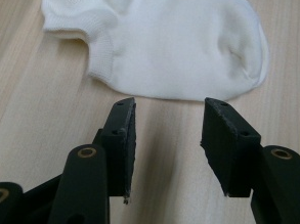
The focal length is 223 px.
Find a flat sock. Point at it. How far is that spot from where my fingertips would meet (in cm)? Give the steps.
Where the fingertips would meet: pixel (169, 116), depth ≈ 11.4 cm
Flat sock: pixel (174, 44), depth ≈ 15.2 cm
Forward = object depth - fingertip depth = 15.2 - 11.4 = 3.8 cm
Right of the fingertips ≈ 0.7 cm
Down from the fingertips ≈ -4.6 cm
Straight-line distance = √(forward² + right² + down²) = √(3.8² + 0.7² + (-4.6)²) = 6.0 cm
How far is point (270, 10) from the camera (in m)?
0.166
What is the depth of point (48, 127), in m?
0.131
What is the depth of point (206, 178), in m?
0.132
